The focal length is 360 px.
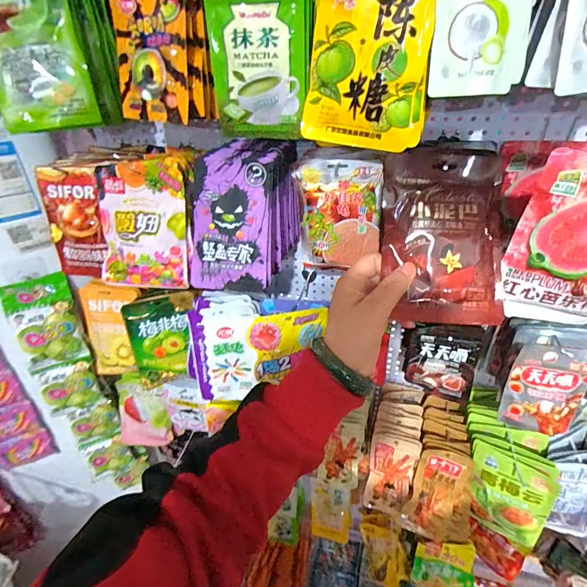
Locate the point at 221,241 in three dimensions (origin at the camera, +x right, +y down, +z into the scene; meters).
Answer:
(-0.088, -0.065, 0.441)

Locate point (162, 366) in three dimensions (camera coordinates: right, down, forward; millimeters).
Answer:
(-218, 119, 612)

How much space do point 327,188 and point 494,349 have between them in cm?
36.3

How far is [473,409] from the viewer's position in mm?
608

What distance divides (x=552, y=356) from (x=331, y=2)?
18.16 inches

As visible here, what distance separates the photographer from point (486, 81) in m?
0.30

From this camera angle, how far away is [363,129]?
0.34 meters

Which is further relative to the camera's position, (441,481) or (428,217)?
(441,481)

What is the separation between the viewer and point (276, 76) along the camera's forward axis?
35.5cm

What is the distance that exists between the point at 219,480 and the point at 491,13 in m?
0.45

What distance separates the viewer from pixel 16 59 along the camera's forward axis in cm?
37.5

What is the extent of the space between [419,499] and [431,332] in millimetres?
307

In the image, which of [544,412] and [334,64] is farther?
[544,412]

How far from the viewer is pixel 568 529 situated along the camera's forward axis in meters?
0.59

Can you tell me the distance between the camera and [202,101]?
41.1 centimetres

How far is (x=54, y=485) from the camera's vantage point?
30.63 inches

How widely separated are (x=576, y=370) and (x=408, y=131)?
368 millimetres

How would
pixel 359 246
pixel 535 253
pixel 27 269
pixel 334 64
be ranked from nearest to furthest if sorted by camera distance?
pixel 334 64 < pixel 535 253 < pixel 359 246 < pixel 27 269

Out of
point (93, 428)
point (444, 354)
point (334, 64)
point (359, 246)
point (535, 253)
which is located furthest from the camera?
point (93, 428)

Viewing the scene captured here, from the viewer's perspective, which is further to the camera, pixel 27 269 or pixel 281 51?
pixel 27 269

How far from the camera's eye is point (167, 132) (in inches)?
21.39

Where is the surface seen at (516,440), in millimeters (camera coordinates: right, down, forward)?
(349, 228, 568)

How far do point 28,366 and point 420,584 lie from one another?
809 mm
